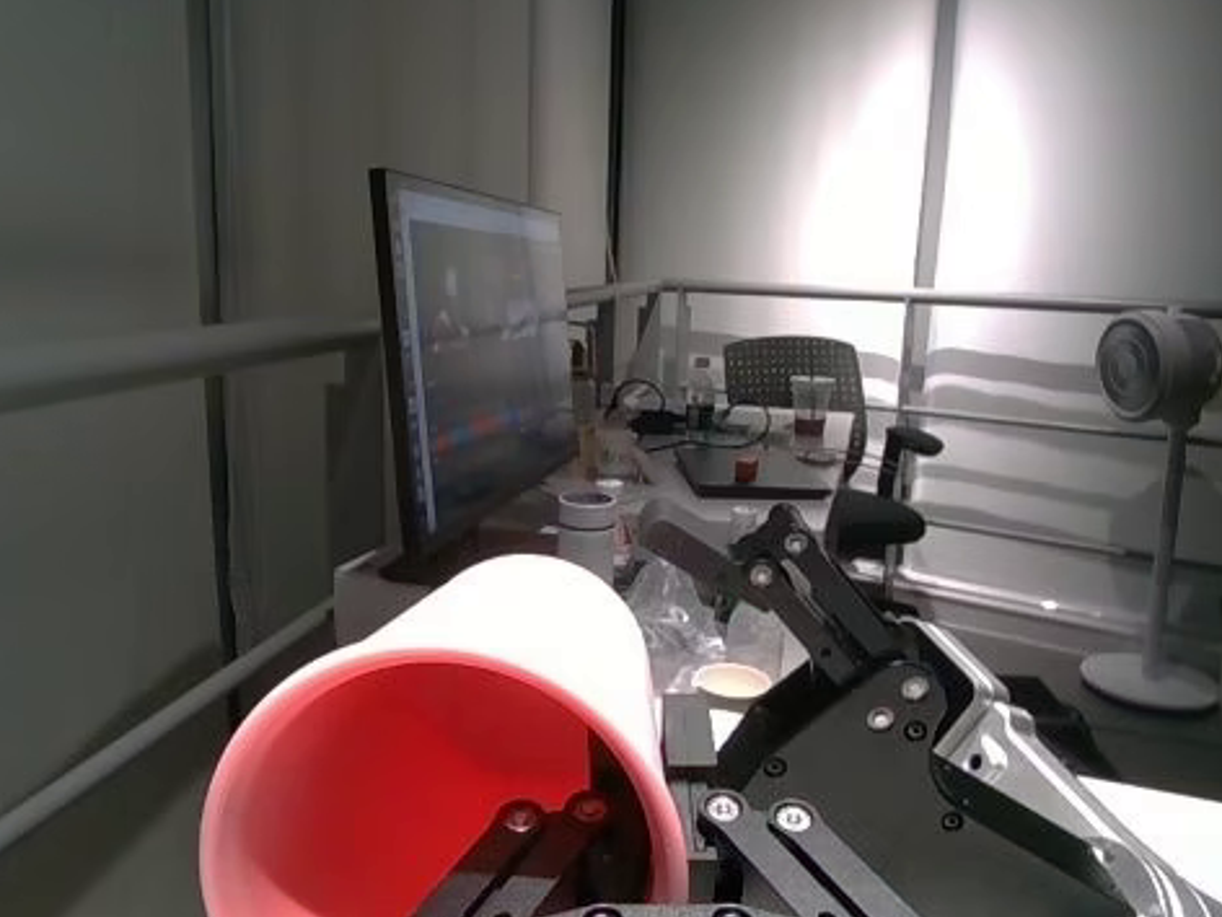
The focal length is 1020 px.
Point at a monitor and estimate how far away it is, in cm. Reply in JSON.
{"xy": [480, 361], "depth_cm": 114.0}
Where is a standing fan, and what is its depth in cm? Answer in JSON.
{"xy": [1153, 374], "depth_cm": 227.4}
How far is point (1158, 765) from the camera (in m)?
2.205
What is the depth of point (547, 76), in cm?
241.4
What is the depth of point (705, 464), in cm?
169.8
